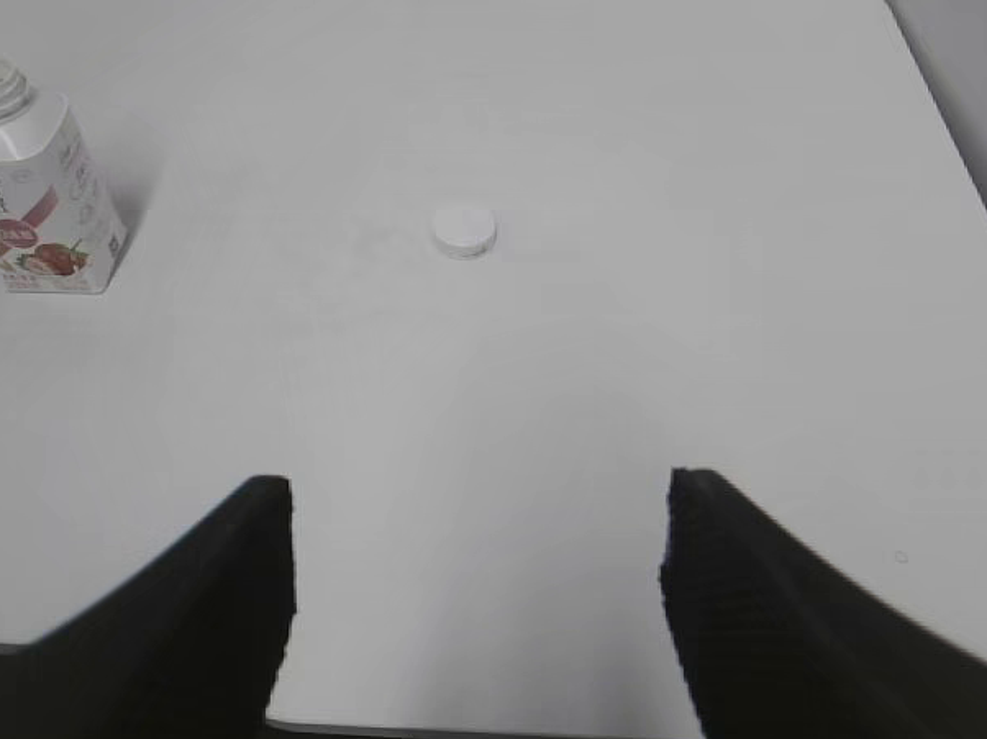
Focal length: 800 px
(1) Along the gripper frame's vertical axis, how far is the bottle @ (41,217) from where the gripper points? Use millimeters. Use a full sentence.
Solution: The up/down move of the end effector in its own frame that lines it up with the bottle @ (41,217) is 29mm down.
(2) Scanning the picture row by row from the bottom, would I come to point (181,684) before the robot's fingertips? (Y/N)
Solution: Y.
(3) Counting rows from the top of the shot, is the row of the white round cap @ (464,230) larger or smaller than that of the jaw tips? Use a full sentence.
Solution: The row number is smaller for the white round cap @ (464,230).
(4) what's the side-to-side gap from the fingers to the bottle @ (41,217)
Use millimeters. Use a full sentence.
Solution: Centering the tool tip on the bottle @ (41,217) calls for a sideways translation of 219mm to the left.
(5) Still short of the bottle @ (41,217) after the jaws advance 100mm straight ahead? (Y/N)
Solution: Y
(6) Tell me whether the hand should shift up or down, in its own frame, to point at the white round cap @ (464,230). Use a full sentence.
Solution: To aim directly at the white round cap @ (464,230), the end effector must shift, in its own frame, down.
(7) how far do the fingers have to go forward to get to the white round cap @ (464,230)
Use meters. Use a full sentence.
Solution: The gripper's remaining advance to be level with the white round cap @ (464,230) is 0.376m.
